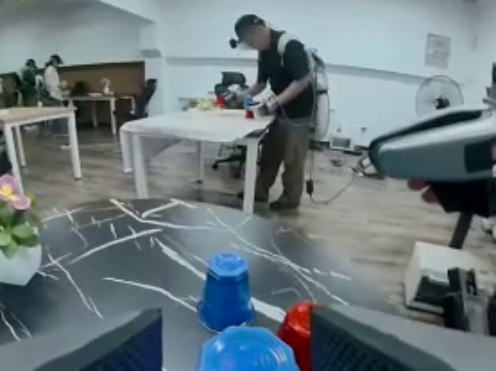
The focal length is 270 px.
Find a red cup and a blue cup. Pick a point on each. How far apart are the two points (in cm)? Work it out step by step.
Red cup: at (296, 325), depth ≈ 22.6 cm
Blue cup: at (224, 307), depth ≈ 29.6 cm
Offset in the image plane ≈ 7.0 cm
Depth offset = 29.6 − 22.6 = 7.0 cm
Straight-line distance = √(offset in the image plane² + depth offset²) = √(7.0² + 7.0²) = 9.9 cm
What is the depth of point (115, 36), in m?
4.282
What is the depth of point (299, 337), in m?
0.217
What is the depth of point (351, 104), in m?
4.115
